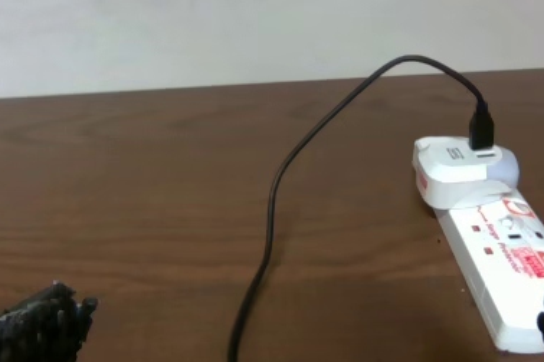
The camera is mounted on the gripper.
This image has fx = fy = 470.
Q1. If a horizontal line sweeps up the photo from its bottom edge, which would it touch first, the white adapter or the socket?
A1. The socket.

Q2. To drag the white adapter toward the middle of the image, which side of it do you hold, right or left?
A2. Left.

